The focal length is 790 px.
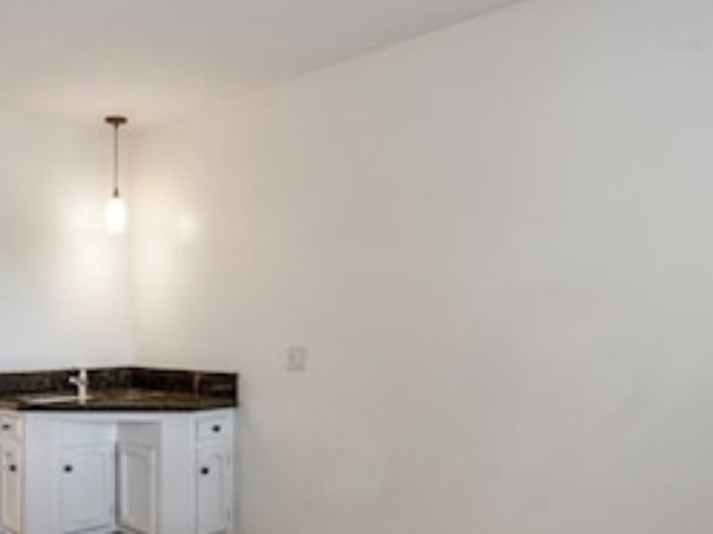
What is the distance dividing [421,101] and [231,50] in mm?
917

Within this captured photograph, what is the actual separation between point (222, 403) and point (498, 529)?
168cm

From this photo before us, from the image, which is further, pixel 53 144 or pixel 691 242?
pixel 53 144

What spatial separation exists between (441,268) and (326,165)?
0.87 metres

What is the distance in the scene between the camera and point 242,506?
174 inches

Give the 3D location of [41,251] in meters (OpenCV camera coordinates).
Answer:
(-1.97, -0.10, 4.59)

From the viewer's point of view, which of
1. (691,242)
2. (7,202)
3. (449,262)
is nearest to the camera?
(691,242)

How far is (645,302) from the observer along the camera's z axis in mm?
3152

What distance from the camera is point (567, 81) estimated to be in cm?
336

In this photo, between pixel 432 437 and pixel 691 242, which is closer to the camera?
pixel 691 242

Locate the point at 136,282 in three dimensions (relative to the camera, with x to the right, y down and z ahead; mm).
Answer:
(-1499, 106, 5088)

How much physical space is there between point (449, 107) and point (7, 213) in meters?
2.61

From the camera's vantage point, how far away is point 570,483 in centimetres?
328

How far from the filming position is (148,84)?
4.16 meters

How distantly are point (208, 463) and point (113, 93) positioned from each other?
2154 mm

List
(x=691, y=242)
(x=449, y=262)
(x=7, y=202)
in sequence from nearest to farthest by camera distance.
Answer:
1. (x=691, y=242)
2. (x=449, y=262)
3. (x=7, y=202)

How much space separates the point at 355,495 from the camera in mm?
3913

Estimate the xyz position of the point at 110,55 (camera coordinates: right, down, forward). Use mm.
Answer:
(-1202, -1024, 3657)

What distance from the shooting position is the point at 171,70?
155 inches

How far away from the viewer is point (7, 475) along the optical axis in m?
4.19

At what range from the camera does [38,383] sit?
4506 millimetres

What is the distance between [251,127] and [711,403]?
262 centimetres

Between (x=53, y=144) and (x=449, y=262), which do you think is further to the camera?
(x=53, y=144)
